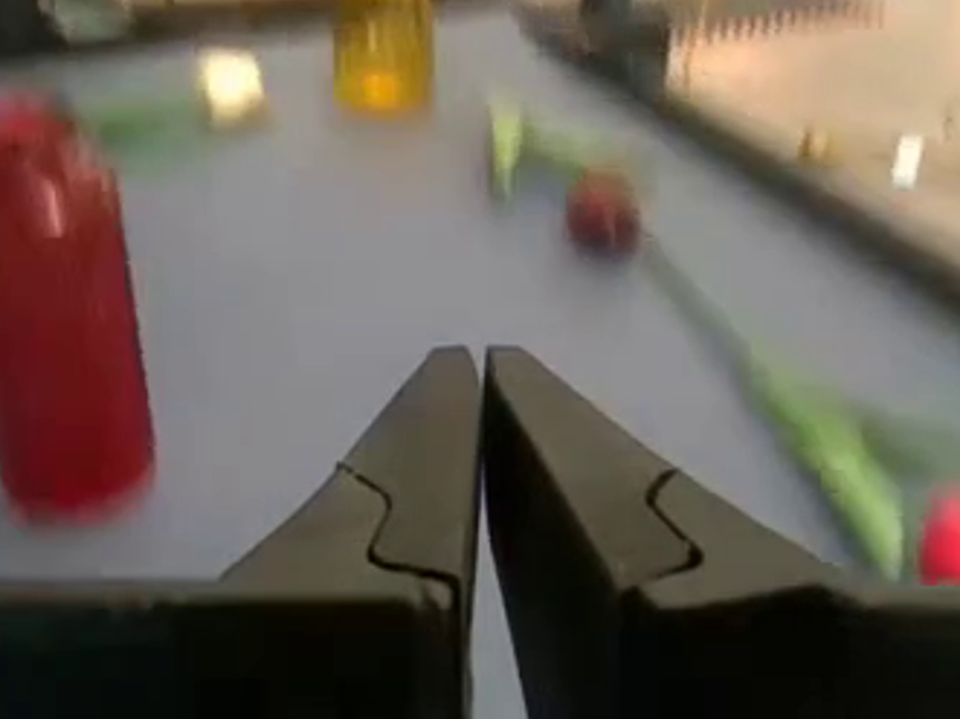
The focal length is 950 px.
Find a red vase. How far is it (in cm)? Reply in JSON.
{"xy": [27, 201], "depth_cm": 25.2}
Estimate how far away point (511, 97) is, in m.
0.62
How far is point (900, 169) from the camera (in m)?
2.37
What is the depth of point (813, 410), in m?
0.35
